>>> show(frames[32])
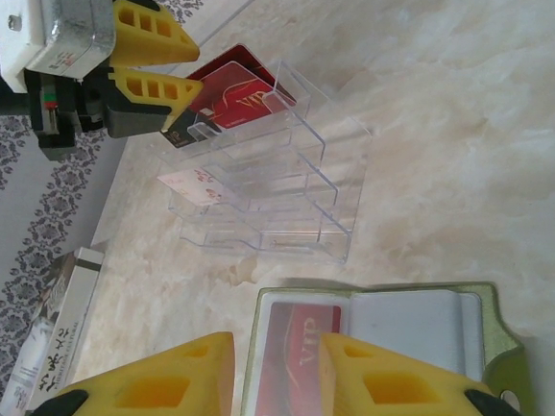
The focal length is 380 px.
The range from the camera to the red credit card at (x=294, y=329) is 251 millimeters.
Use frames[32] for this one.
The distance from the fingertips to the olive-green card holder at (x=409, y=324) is 135 millimeters.
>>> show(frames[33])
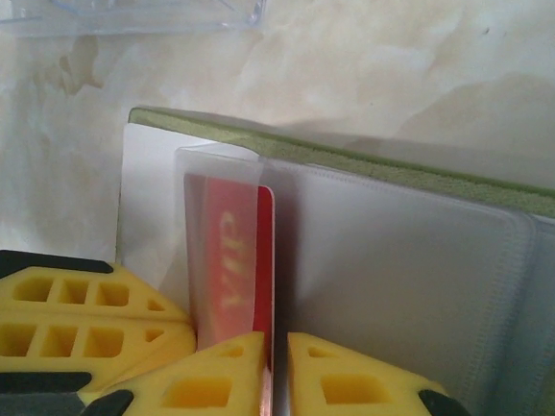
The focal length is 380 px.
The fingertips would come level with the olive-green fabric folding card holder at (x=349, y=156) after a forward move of 23 millimeters.
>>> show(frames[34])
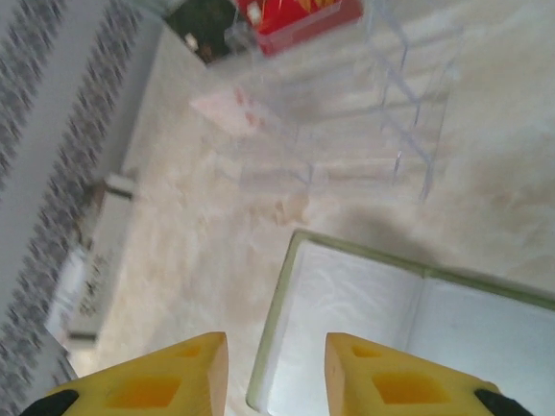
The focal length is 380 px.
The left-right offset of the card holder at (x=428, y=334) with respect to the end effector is 74 millimeters right.
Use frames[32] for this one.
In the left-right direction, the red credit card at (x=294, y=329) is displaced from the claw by 13 millimeters right.
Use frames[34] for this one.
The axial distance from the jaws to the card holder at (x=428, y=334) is 68 millimeters.
